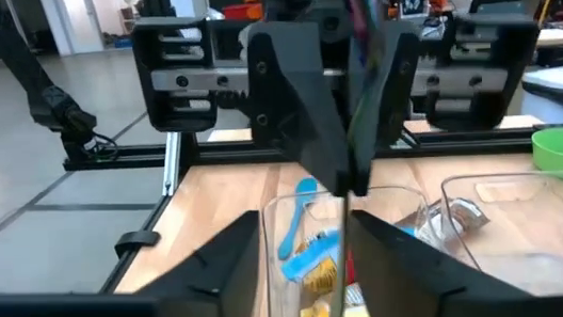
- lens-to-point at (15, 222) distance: 1.99 metres
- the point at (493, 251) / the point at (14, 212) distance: 2.56 metres
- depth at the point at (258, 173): 0.64 metres
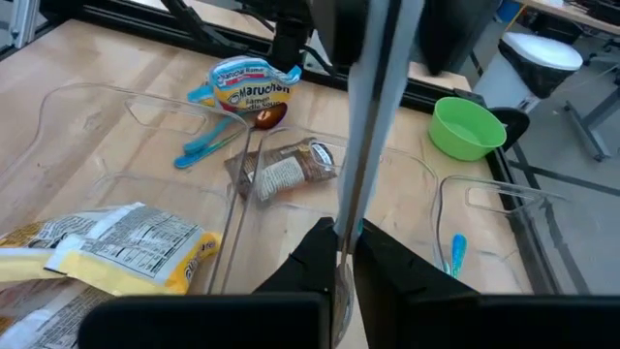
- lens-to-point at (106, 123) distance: 0.39 metres
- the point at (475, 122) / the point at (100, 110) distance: 0.56 metres
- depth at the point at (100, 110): 0.40 metres
